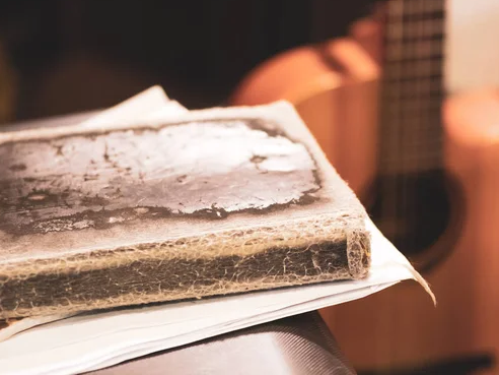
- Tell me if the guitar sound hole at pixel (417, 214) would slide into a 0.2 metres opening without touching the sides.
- Yes.
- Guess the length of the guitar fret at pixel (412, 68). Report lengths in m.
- My estimate is 0.05 metres.
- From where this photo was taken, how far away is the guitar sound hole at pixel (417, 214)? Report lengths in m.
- Depth: 1.24 metres.
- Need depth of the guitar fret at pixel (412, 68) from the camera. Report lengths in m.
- I'd estimate 1.22 metres.
